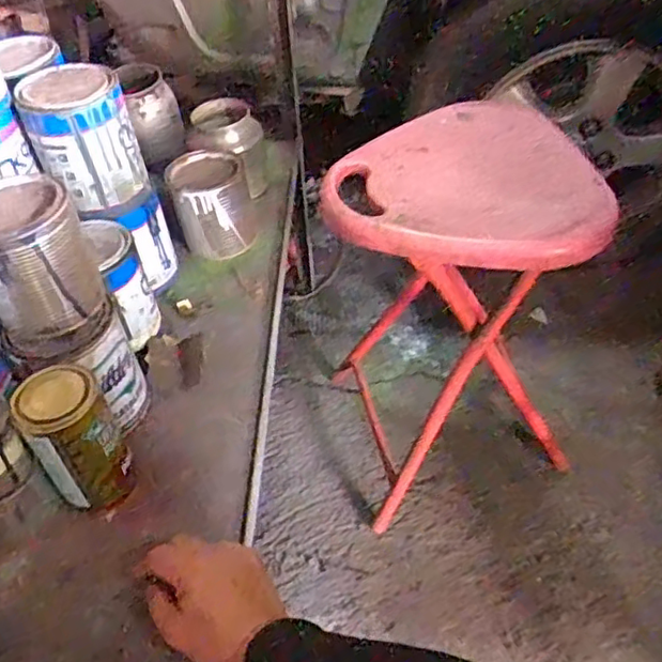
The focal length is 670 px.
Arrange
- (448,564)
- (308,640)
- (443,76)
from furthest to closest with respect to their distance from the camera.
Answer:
(443,76) > (448,564) > (308,640)

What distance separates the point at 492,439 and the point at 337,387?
265 mm

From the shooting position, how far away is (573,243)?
25.27 inches

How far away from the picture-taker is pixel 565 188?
26.72 inches

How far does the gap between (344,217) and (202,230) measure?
234mm

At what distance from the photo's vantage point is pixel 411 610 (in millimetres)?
849

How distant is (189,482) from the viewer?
0.64 meters

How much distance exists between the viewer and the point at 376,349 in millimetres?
1148

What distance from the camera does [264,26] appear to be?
1.04 m

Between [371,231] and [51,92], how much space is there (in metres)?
0.35

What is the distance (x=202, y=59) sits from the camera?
44.67 inches

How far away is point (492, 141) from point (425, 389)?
513 millimetres

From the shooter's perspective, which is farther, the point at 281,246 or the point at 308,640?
the point at 281,246

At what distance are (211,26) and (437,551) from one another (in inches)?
34.59

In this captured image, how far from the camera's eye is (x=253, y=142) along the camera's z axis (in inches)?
36.21

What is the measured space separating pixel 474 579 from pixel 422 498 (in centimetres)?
13.6

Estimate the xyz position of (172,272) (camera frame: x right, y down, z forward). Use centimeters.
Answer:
(-19.7, -7.3, 83.5)

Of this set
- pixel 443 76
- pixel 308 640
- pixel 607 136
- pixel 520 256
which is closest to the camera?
pixel 308 640

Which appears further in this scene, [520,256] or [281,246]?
[281,246]

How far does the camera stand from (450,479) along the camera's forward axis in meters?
1.00

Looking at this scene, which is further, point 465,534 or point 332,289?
point 332,289

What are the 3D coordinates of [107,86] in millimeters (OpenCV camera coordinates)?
(-228, -250, 687)

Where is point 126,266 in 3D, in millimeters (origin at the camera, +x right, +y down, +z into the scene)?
(-212, -67, 698)
